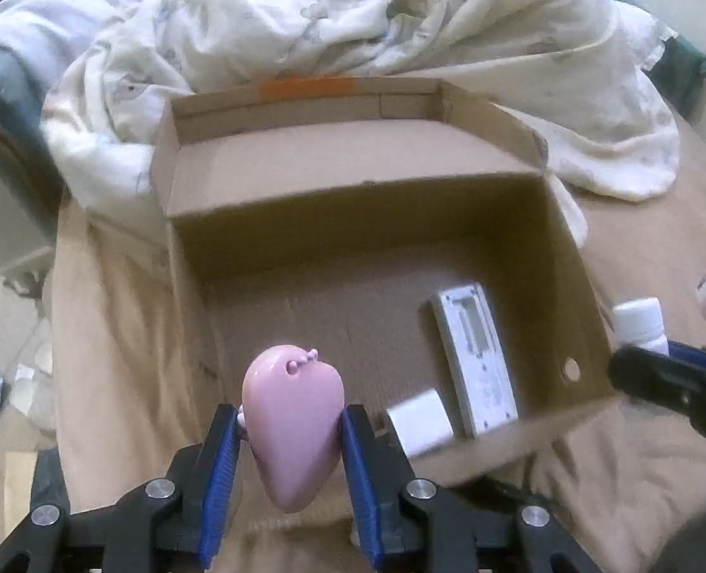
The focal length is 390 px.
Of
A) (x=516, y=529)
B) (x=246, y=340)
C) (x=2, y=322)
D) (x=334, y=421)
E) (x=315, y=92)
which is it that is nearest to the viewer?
(x=516, y=529)

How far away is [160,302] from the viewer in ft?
1.085

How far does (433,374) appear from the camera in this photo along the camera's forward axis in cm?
31.3

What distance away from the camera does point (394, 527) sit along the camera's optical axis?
7.0 cm

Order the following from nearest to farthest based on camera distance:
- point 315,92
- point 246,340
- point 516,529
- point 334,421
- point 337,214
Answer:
point 516,529, point 334,421, point 337,214, point 246,340, point 315,92

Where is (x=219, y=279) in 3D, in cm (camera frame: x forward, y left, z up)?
(30.6, 10.9, 0.6)

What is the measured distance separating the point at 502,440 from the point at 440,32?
45.5 centimetres

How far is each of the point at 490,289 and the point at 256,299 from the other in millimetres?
213

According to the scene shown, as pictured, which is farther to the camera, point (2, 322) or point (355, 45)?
point (2, 322)

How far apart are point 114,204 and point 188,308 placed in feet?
0.452

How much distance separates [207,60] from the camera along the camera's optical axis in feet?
1.081

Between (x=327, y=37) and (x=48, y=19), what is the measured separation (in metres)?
0.387

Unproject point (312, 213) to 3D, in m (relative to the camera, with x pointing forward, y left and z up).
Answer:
(0.254, 0.026, 0.049)

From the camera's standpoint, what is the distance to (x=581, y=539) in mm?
243

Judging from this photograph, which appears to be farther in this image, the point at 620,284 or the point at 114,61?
the point at 620,284

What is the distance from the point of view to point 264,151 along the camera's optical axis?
30.2 centimetres

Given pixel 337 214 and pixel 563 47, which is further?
pixel 563 47

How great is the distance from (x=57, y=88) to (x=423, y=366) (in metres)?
0.493

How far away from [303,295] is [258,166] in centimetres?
11.1

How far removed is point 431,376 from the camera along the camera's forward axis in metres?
0.312

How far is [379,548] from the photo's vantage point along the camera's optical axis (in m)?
0.065

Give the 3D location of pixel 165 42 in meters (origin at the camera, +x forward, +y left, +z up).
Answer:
(0.322, 0.186, 0.269)

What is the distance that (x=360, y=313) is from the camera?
0.323 m
